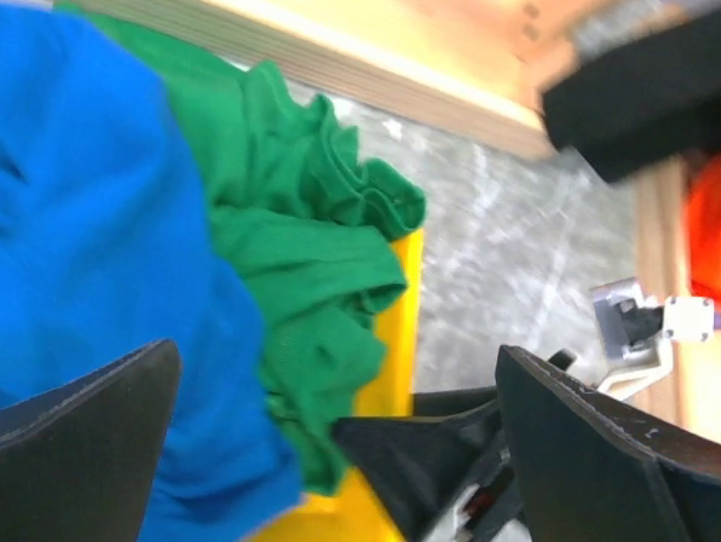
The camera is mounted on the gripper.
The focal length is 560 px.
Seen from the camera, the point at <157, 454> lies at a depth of 5in.
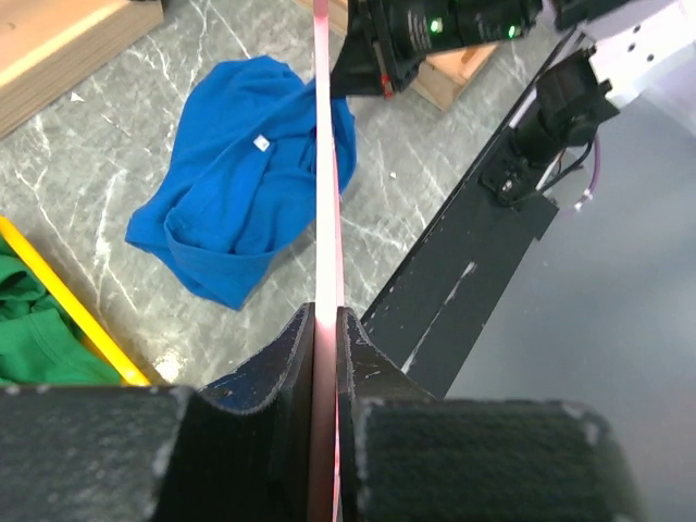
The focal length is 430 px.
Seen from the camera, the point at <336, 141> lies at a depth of 20in.
